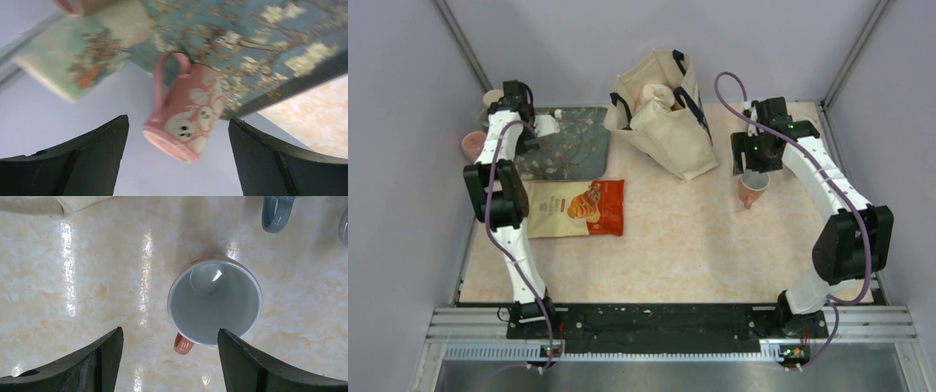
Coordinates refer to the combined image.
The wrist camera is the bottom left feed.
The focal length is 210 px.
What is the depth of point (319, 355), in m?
0.31
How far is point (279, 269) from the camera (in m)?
0.27
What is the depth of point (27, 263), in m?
0.29
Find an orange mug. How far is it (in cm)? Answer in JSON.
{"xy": [215, 307], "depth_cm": 24.8}
